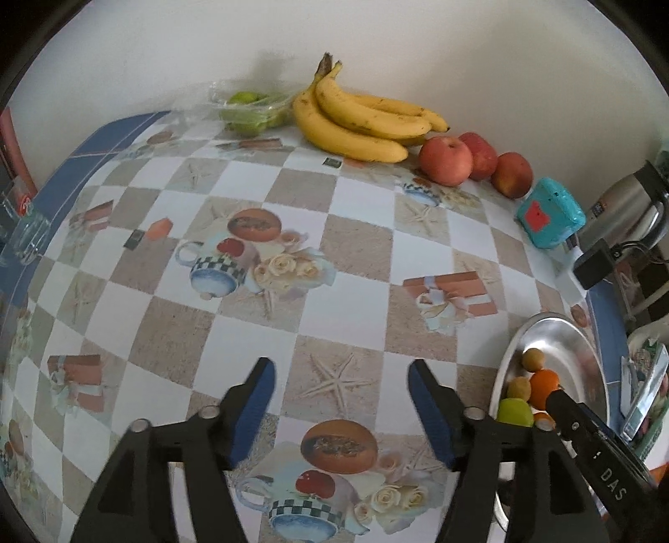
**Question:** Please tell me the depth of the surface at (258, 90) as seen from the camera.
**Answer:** 31.8 cm.

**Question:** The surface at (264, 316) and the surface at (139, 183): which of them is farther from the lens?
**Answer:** The surface at (139, 183).

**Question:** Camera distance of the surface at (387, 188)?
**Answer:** 27.6 cm.

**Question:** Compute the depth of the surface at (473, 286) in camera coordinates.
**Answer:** 23.4 cm.

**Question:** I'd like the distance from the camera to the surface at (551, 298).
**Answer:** 25.2 cm.

